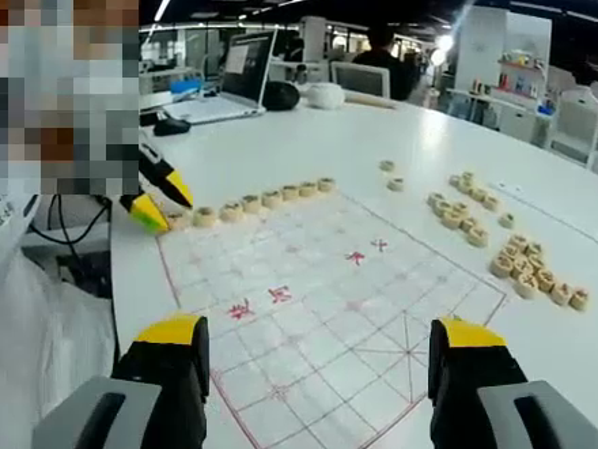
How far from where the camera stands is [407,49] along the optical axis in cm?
424.9

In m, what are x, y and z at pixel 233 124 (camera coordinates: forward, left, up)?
(0.720, 0.180, 0.263)

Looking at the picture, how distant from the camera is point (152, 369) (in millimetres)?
70

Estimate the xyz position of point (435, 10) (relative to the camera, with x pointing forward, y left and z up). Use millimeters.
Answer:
(3711, -2487, 3871)

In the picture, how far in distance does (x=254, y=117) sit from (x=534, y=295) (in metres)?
0.788

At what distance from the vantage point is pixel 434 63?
13.432 feet

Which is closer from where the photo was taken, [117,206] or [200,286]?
[200,286]

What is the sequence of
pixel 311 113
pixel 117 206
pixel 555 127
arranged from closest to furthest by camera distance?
1. pixel 117 206
2. pixel 311 113
3. pixel 555 127

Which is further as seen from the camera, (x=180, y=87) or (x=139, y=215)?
(x=180, y=87)

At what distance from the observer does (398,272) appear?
10.31 inches

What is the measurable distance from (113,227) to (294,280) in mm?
235

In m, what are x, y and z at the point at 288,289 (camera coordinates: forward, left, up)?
(0.246, 0.009, -0.056)

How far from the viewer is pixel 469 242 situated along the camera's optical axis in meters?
0.299

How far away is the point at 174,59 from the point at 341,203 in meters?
5.906

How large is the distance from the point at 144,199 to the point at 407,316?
0.920ft

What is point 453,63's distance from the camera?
13.165ft

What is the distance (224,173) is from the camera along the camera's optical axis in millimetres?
447

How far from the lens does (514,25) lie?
94.86 inches

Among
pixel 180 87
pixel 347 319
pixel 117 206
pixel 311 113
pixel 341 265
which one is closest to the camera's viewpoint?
pixel 347 319

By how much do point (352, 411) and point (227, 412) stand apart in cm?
7.7

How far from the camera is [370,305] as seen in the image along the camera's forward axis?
230mm

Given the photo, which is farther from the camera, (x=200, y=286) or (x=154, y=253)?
(x=154, y=253)

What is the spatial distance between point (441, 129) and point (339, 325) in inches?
31.08
